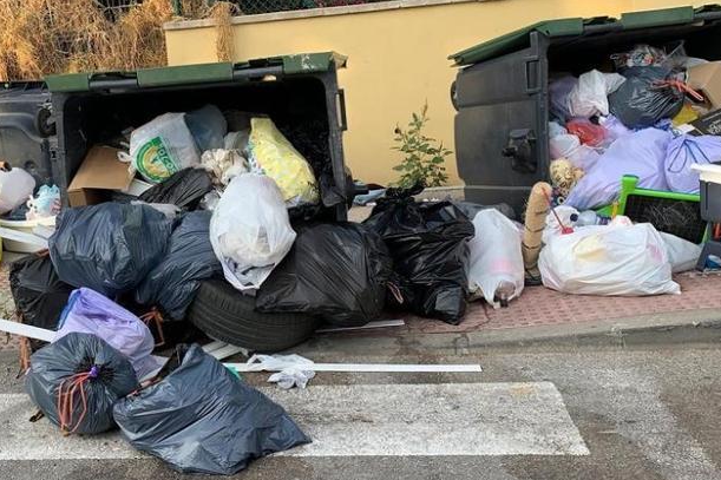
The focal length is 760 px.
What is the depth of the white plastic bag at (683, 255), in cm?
438.1
